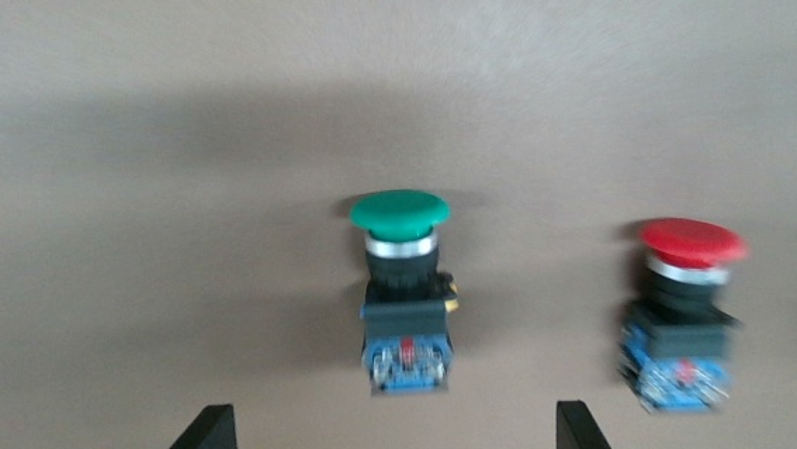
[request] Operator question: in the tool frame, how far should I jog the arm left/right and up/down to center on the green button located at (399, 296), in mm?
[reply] 1 to the left and 21 up
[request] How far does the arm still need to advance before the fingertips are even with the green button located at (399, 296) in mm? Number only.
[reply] 53
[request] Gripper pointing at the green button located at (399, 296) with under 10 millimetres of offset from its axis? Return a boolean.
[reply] false
